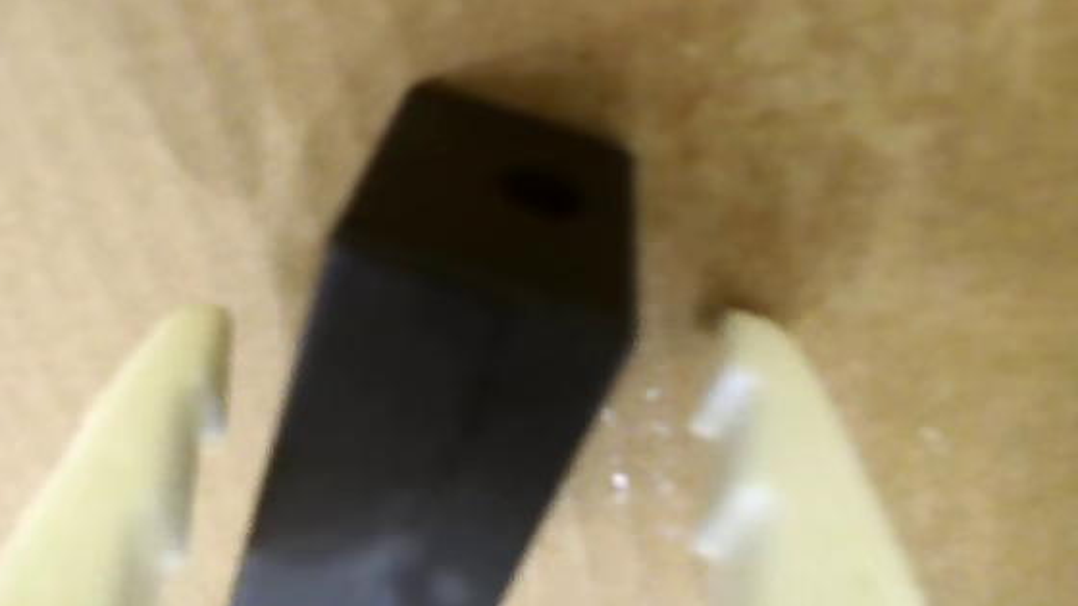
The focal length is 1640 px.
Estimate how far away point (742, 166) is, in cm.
9.7
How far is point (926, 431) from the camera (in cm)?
10.5
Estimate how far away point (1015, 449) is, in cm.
10.5
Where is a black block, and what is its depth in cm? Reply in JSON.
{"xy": [468, 341], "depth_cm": 8.4}
